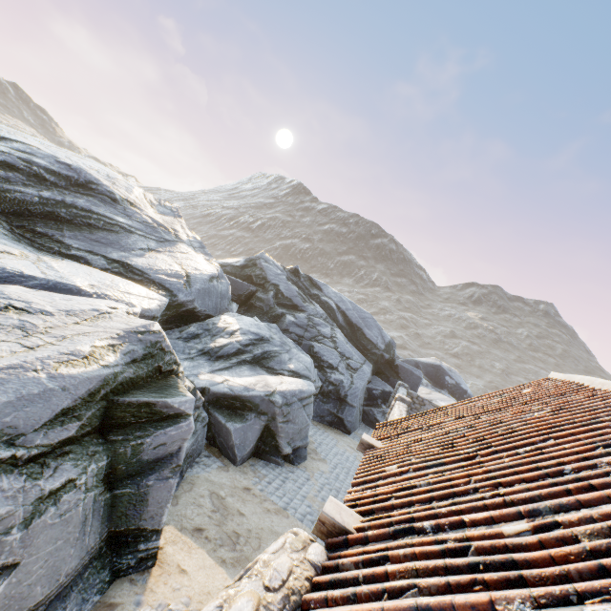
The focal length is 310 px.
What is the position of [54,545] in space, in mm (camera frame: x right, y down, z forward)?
(-2886, 2765, 3518)

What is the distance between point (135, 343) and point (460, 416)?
629cm

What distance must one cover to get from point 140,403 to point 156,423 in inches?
18.7

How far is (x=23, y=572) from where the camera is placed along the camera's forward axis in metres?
3.15

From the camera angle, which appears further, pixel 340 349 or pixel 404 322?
pixel 404 322

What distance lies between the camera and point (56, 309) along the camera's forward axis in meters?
5.22

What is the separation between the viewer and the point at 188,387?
739 cm

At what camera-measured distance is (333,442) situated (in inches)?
542

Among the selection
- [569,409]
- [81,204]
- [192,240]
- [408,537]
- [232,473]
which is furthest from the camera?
[192,240]

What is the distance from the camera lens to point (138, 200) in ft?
49.6

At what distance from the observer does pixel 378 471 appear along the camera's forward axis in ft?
14.9

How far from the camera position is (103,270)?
401 inches

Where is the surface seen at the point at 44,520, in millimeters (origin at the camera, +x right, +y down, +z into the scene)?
(-2863, 2360, 3350)

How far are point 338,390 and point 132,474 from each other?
39.9ft

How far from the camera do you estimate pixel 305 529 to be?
24.9ft

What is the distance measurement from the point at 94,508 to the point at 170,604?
2049 millimetres

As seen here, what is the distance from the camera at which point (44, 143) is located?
47.7 ft

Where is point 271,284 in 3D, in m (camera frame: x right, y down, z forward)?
(-2.18, -1.38, 19.62)

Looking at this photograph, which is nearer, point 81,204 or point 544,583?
point 544,583

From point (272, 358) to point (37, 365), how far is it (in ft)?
31.0

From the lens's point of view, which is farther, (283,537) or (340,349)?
(340,349)

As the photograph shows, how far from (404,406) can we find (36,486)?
11.7 meters

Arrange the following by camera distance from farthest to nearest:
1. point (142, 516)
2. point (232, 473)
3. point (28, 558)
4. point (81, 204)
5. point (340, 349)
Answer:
1. point (340, 349)
2. point (81, 204)
3. point (232, 473)
4. point (142, 516)
5. point (28, 558)
